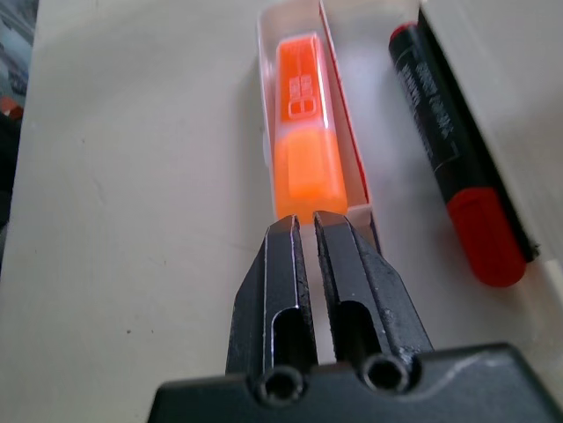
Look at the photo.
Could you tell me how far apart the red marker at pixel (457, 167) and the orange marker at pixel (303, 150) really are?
~2.3 inches

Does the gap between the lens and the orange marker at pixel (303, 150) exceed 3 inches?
yes

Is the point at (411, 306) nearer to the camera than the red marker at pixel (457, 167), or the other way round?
I'd say the point at (411, 306).

